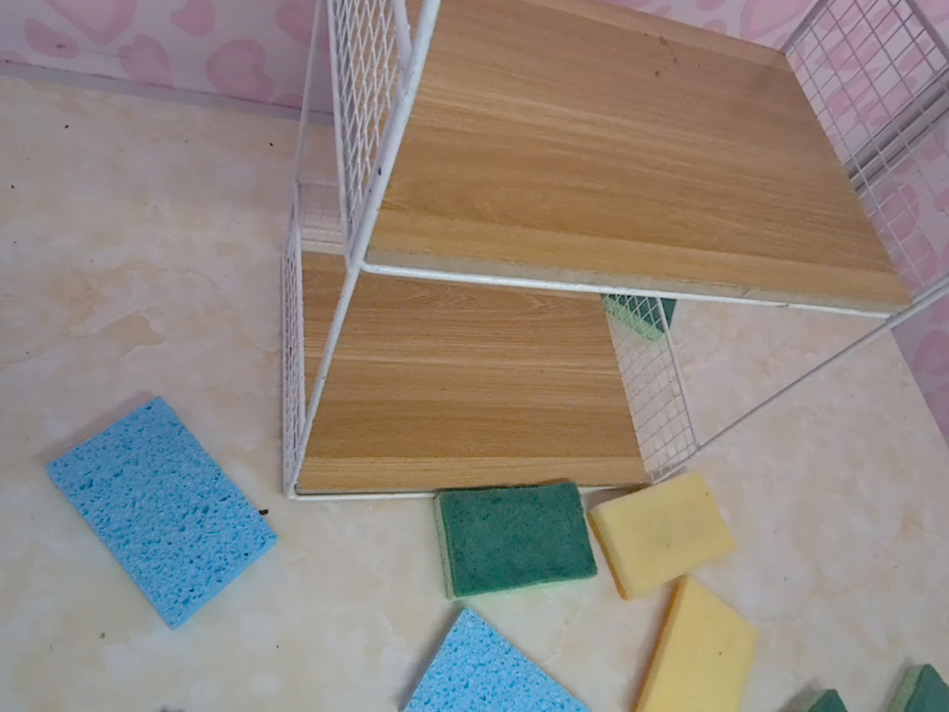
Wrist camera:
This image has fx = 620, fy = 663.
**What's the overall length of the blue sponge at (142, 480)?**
11.9 centimeters.

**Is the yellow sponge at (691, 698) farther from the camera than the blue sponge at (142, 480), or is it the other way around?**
The yellow sponge.

